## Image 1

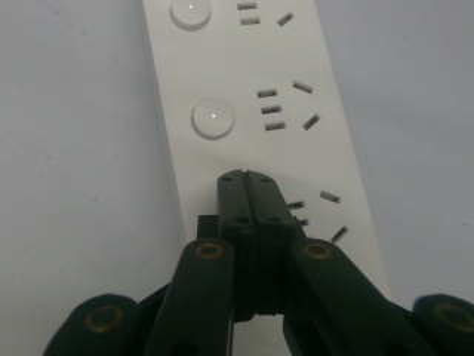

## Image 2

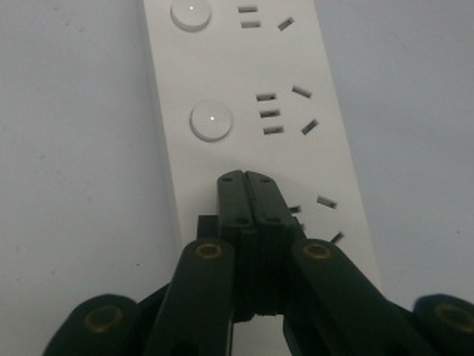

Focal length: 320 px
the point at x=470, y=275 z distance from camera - 17.1 centimeters
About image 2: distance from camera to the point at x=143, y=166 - 13.9 centimeters
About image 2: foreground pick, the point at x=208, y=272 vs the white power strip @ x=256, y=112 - The point at x=208, y=272
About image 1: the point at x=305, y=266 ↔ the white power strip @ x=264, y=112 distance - 7.6 centimeters
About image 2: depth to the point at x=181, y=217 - 9.2 centimeters
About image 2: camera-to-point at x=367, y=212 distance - 16.3 centimeters
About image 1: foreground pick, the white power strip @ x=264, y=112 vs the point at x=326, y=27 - The white power strip @ x=264, y=112
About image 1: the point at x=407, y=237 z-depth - 16.4 centimeters
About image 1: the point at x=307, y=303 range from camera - 6.3 centimeters
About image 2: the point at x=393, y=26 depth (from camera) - 18.9 centimeters
